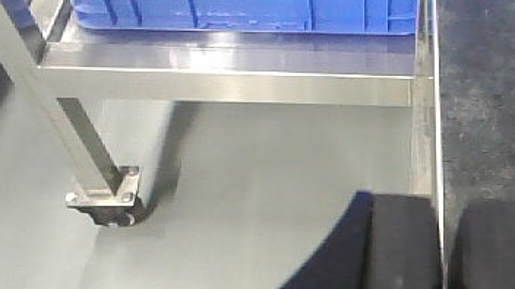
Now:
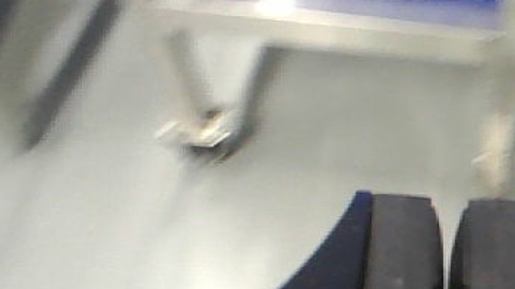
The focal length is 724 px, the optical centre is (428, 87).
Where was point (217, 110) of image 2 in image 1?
[128, 170]
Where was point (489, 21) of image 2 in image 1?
[408, 59]
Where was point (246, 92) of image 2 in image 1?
[161, 143]
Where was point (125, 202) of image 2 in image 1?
[33, 277]
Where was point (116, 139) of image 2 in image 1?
[20, 208]
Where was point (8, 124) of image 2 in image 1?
out of view
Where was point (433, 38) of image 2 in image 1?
[350, 83]
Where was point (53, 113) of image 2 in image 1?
out of view
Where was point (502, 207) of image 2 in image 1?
on the gripper
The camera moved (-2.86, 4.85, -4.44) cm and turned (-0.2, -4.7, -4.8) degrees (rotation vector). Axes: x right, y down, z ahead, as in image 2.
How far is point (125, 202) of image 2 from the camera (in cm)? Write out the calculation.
In image 1: (33, 277)
Lens distortion: small
Without the rotation = (33, 277) rotated by (0.2, 4.7, 4.8) degrees = (94, 237)
Shift in y = 237 - 202 = 35 px
Pixels from centre = 237 - 87 = 150 px
Depth = (focal length * move down - pixels from centre * move ahead) / shift = (724 * 4.85 - 150 * (-4.44)) / 35 = (3511.4 - (-666)) / 35 = 4177.4 / 35 = 119.4 cm
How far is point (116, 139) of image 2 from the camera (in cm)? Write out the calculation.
In image 1: (20, 208)
Lens distortion: small
Without the rotation = (20, 208) rotated by (0.2, 4.7, 4.8) degrees = (87, 170)
Shift in y = 170 - 139 = 31 px
Pixels from centre = 170 - 87 = 83 px
Depth = (focal length * move down - pixels from centre * move ahead) / shift = (724 * 4.85 - 83 * (-4.44)) / 31 = (3511.4 - (-368.52)) / 31 = 3879.92 / 31 = 125.2 cm
